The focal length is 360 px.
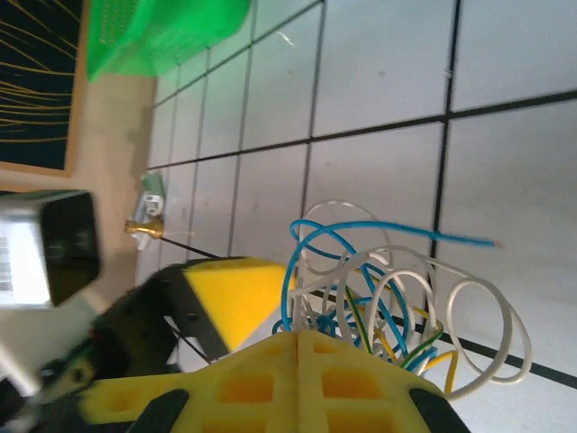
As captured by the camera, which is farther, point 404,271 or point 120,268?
point 120,268

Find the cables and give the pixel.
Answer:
(379, 298)

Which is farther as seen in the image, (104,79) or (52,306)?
(104,79)

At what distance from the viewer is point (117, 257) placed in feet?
2.050

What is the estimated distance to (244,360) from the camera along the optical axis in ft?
0.247

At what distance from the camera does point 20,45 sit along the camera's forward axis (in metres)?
0.528

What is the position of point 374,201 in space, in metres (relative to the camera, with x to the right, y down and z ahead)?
(0.048, -0.010, 0.196)

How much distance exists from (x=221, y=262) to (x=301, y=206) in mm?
68

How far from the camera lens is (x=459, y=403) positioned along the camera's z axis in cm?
15.0

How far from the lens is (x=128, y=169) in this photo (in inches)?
24.61

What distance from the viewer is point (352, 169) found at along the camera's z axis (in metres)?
0.211

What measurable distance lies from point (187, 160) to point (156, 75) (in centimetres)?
19.9

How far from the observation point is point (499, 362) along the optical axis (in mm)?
130

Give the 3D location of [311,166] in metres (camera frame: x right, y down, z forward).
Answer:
(0.016, -0.036, 0.242)

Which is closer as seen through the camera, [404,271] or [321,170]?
[404,271]

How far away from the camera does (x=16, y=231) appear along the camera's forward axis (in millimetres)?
122

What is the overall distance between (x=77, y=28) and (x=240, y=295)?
590 mm

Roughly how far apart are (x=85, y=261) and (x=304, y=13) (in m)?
0.227
